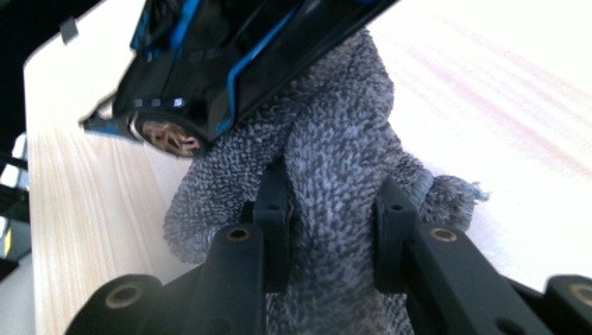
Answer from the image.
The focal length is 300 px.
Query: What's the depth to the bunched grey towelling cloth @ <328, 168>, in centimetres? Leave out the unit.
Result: 8.0
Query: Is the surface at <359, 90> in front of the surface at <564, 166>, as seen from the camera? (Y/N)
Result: Y
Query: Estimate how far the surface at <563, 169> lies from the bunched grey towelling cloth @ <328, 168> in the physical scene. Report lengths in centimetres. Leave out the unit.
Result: 12.2
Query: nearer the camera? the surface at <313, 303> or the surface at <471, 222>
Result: surface at <313, 303>
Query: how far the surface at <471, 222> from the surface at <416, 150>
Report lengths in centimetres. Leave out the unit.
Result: 4.6
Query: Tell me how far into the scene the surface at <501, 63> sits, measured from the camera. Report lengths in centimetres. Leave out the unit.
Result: 16.4
